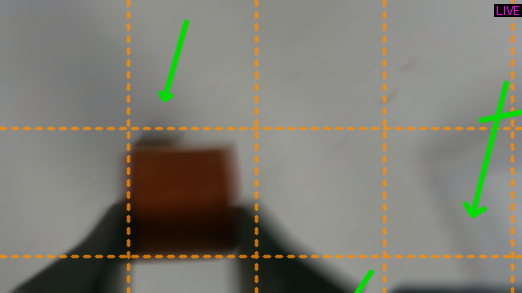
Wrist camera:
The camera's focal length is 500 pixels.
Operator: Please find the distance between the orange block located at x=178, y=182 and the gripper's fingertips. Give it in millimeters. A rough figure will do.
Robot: 9 mm
